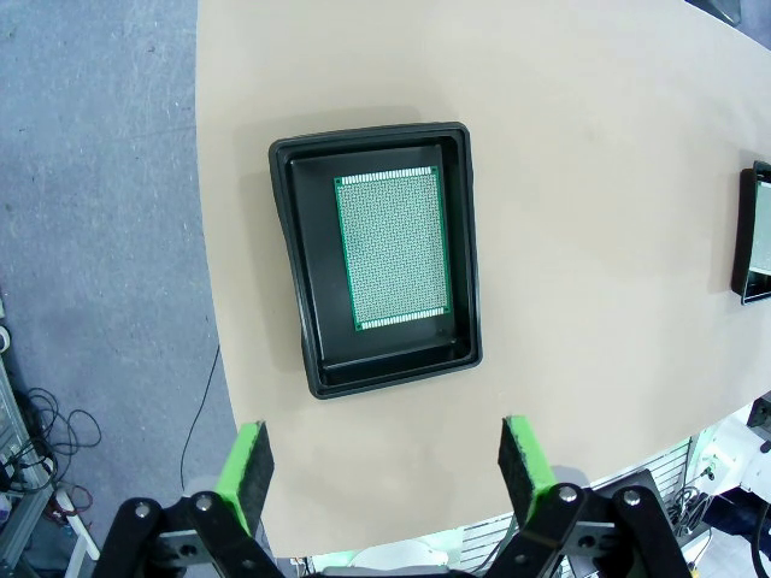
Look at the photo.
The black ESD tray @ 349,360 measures 0.132 metres across.
